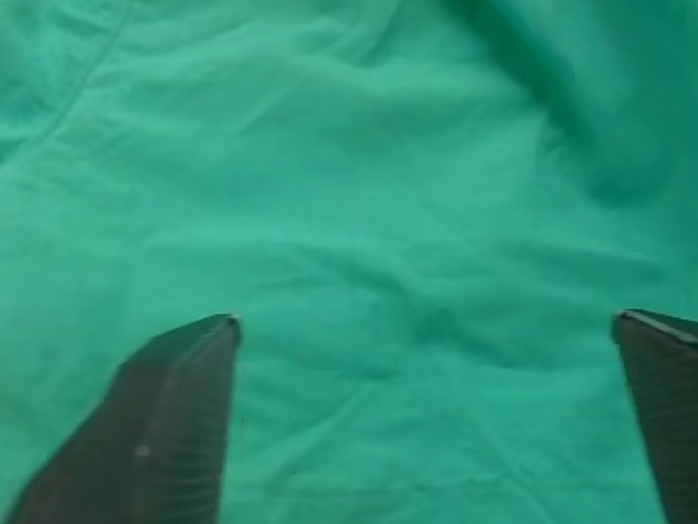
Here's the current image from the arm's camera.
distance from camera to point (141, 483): 61 millimetres
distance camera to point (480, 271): 179 millimetres
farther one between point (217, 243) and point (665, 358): Point (217, 243)
